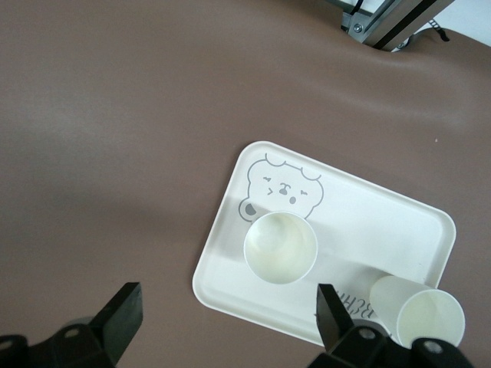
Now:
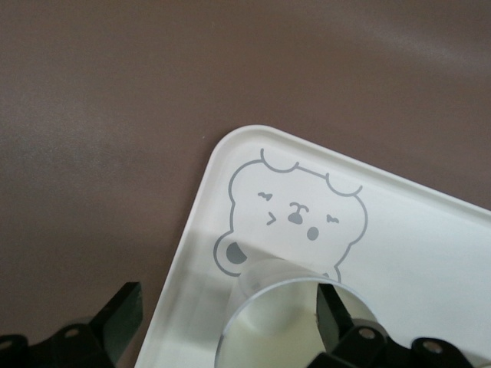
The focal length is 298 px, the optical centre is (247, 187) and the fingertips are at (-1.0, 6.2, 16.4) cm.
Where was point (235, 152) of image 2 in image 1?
[251, 154]
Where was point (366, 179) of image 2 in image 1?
[323, 171]
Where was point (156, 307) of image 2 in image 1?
[208, 237]
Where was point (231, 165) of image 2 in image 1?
[249, 161]
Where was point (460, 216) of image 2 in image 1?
[376, 193]
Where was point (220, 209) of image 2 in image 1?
[242, 185]
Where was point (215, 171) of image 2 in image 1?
[240, 165]
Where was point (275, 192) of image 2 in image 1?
[272, 177]
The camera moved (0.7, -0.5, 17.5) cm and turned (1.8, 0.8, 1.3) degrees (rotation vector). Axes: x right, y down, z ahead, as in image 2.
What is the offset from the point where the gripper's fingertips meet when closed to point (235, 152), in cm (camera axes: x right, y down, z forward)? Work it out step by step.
Same point in image 1: (251, 154)
Lens distortion: small
With the camera's turn undone = (251, 154) rotated by (-1.8, -0.8, -1.3) degrees = (246, 163)
Shift in x = 246 - 235 = 11 px
Pixels from centre = 246 - 247 = -1 px
Depth = (focal length · move right - pixels from centre · move ahead) / shift = (298 · 0.7 - (-1) · 17.5) / 11 = (208.6 - (-17.5)) / 11 = 226.1 / 11 = 20.6 cm
Right of the camera = (x - centre x) · depth / focal length = (235 - 247) · 20.6 / 298 = -0.8 cm
Down from the camera = (y - centre y) · depth / focal length = (152 - 187) · 20.6 / 298 = -2.4 cm
From the fingertips = (right, down, depth) - fingertips = (-0.8, -2.4, 20.6) - (-1.0, 6.2, 16.4) = (0.2, -8.6, 4.2) cm
Is that point where the fingertips would close? no
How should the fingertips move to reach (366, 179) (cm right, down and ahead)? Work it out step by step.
Same point in image 1: (323, 171)
Lens distortion: small
With the camera's turn undone = (323, 171) rotated by (-1.8, -0.8, -1.3) degrees = (318, 179)
Shift in x = 318 - 366 = -48 px
Pixels from centre = 318 - 247 = 71 px
Depth = (focal length · move right - pixels from centre · move ahead) / shift = (298 · 0.7 - 71 · 17.5) / (-48) = (208.6 - 1242.5) / (-48) = -1033.9 / (-48) = 21.5 cm
Right of the camera = (x - centre x) · depth / focal length = (366 - 247) · 21.5 / 298 = 8.6 cm
Down from the camera = (y - centre y) · depth / focal length = (179 - 187) · 21.5 / 298 = -0.6 cm
From the fingertips = (right, down, depth) - fingertips = (8.6, -0.6, 21.5) - (-1.0, 6.2, 16.4) = (9.6, -6.8, 5.1) cm
Is that point where the fingertips would close? no
